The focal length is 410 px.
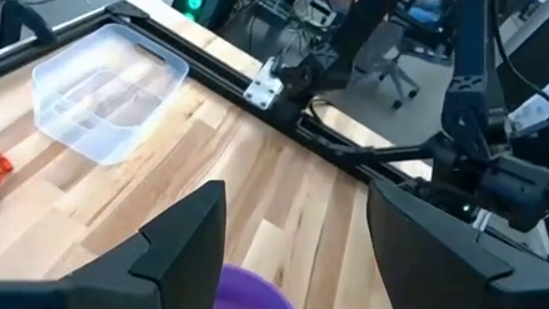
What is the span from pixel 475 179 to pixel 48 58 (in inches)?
24.51

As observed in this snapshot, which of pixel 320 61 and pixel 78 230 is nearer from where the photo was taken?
pixel 78 230

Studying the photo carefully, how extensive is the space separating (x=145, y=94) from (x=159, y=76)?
5.9cm

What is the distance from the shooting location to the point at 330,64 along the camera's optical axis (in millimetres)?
644

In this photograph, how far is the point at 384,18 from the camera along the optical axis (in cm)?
59.1

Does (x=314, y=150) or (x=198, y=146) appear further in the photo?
(x=314, y=150)

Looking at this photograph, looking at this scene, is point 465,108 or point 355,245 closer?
point 465,108

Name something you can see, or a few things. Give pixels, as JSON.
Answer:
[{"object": "clear tub", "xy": [106, 104]}]

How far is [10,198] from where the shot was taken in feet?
1.420

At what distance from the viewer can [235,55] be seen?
32.94 inches

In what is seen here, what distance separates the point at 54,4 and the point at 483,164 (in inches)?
90.92

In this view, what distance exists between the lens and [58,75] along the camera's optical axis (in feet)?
1.824

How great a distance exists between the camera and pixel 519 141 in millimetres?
630

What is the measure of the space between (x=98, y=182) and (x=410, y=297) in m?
0.478

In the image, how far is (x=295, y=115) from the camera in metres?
0.730

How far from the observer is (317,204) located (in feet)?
2.141

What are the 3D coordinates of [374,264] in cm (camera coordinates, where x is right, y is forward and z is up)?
(15.0, 62.1, -16.4)

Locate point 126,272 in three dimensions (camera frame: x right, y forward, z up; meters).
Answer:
(-0.022, 0.060, -0.017)
